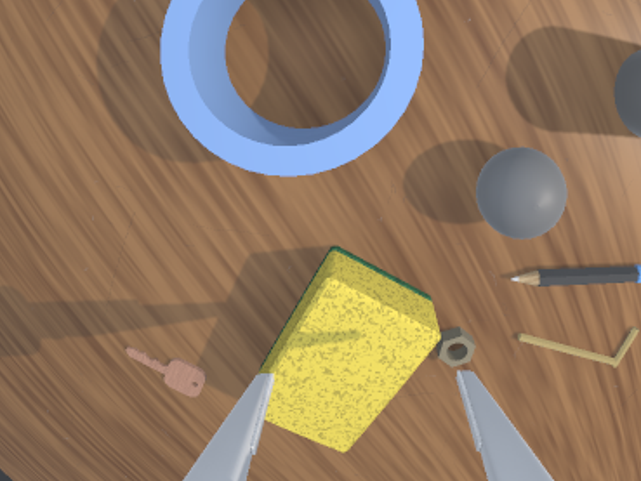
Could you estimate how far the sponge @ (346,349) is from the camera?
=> ~0.216 m
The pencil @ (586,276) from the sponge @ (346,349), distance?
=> ~0.136 m
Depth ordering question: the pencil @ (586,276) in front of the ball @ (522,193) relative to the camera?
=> no
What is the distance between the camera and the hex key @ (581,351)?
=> ~0.246 m
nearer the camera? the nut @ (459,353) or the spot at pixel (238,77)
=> the spot at pixel (238,77)
